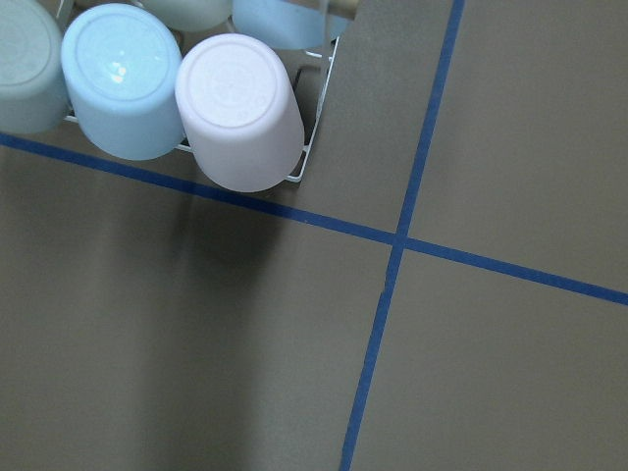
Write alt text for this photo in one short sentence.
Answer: Pastel cups sit upside down in a white wire rack on a gray surface with crossing blue lines.
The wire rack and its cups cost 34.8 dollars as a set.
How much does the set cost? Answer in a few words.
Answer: 34.8 dollars
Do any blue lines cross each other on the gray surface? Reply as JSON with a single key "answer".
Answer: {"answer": "yes"}
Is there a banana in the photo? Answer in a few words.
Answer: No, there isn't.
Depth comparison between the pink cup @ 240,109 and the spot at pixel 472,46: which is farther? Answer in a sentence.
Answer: The spot at pixel 472,46 is further.
